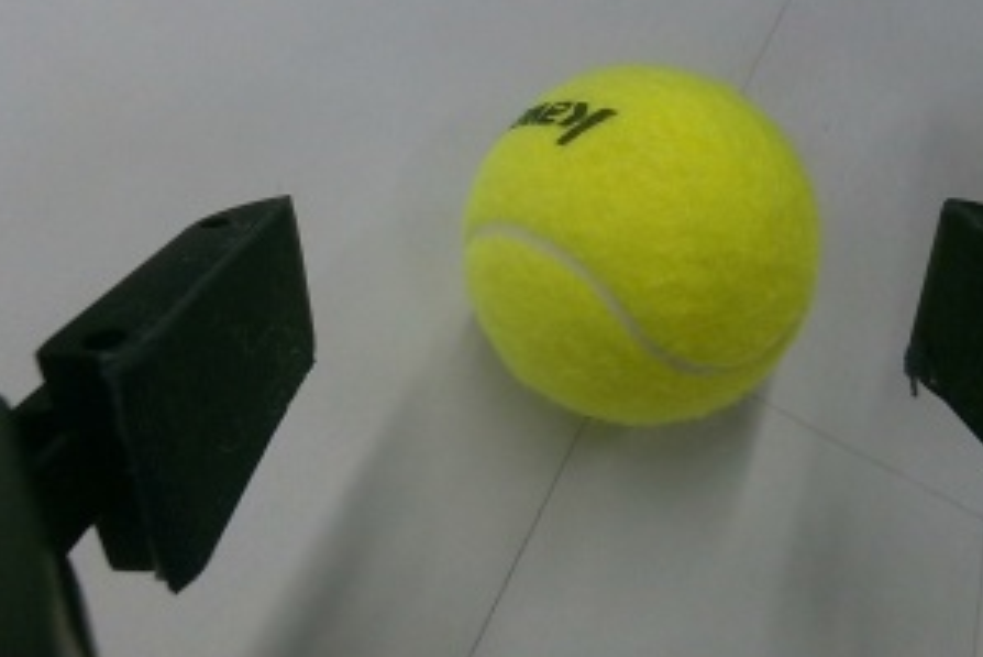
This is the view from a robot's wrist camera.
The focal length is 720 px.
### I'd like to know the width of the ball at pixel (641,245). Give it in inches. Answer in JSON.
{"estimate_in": 2.4}

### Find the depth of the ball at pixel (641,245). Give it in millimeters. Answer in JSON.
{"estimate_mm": 106}

